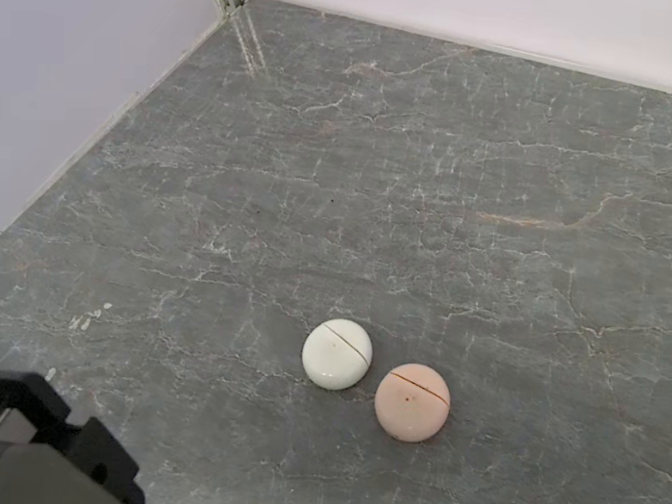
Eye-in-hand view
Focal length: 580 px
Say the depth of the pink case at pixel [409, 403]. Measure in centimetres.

36.6 cm

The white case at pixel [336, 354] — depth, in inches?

15.8 in

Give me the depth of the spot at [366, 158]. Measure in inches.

21.4 in

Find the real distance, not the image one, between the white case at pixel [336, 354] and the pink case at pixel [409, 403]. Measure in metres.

0.064 m

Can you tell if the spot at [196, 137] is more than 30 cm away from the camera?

yes

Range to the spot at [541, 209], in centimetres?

46.5 cm

